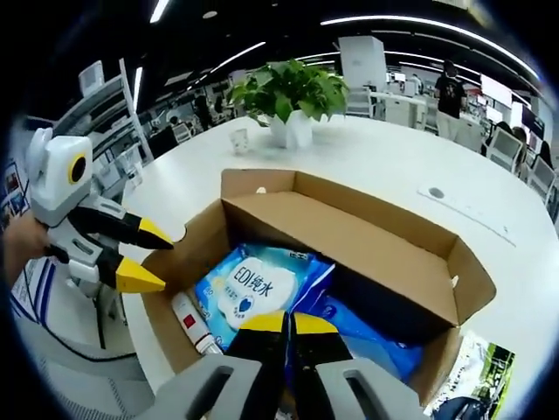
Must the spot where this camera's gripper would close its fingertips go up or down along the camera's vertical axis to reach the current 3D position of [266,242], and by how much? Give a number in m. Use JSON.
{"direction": "up", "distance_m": 0.036}

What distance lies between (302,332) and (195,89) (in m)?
6.855

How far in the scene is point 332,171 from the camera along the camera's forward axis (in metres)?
0.415

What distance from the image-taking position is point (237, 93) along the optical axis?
43.4 cm

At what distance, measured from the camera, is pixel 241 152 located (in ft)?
2.016

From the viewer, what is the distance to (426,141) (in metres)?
0.532

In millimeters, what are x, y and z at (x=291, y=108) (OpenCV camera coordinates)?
(10, -290, 394)

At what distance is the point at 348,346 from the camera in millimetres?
109

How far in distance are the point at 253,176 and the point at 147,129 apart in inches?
255.48

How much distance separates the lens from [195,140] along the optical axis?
1.135 meters

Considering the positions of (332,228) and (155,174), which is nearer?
(332,228)

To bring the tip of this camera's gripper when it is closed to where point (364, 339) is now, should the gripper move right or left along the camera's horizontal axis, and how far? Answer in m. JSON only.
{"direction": "right", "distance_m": 0.047}

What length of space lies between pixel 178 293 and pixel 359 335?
0.215 metres

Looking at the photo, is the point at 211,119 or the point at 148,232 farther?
the point at 211,119

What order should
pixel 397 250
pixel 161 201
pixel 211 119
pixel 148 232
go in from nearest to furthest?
pixel 148 232, pixel 397 250, pixel 161 201, pixel 211 119

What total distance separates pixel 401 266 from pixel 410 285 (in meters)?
0.032

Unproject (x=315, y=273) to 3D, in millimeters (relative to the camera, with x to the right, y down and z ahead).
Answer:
(21, 36, 133)

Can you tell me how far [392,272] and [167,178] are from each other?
2.693 feet

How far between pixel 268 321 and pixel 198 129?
5493 mm

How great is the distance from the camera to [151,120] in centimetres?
399.1

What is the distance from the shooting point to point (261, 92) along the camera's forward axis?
0.418 m

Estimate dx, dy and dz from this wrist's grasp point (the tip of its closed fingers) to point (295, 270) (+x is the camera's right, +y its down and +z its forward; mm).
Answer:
(-4, -17, 23)

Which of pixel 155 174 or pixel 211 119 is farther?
pixel 211 119

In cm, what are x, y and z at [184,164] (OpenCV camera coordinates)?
(-46.7, -27.8, 71.8)

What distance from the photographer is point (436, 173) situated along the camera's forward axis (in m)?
0.358

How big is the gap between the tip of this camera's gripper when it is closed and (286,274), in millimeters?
30

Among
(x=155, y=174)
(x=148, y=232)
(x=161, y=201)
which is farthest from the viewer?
(x=155, y=174)
